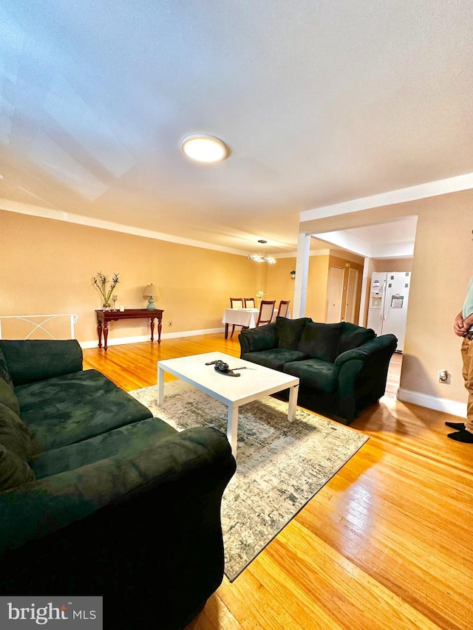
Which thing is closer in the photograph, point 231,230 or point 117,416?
point 117,416

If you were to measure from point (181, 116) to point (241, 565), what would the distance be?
2.66 meters

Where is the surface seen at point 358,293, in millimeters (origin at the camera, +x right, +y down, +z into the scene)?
(3792, -664, 8102)

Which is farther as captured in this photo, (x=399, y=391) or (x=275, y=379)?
(x=399, y=391)

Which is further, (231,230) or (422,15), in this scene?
(231,230)

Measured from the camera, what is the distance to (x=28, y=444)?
1.13 metres

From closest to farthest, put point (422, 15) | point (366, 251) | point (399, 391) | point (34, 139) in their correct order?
point (422, 15)
point (34, 139)
point (399, 391)
point (366, 251)

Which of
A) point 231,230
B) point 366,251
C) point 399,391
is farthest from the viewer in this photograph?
point 366,251

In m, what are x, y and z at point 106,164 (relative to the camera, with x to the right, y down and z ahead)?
(-1.31, -1.51, 2.62)

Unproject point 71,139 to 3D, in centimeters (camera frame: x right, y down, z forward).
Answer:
(-139, -147, 220)

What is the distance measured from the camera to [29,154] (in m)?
2.50

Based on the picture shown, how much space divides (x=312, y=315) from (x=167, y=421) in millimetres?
5662

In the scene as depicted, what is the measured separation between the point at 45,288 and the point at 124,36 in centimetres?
426

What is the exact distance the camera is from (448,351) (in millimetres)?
2711

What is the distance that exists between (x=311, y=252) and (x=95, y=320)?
545 centimetres

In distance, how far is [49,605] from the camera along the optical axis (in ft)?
2.05

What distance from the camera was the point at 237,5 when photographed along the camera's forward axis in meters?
1.15

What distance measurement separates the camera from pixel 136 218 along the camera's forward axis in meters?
4.68

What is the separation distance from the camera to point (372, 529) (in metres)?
1.36

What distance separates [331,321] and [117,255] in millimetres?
5606

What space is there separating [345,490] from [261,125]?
2.56 m

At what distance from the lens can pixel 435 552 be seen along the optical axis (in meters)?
1.25

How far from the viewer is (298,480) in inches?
65.9
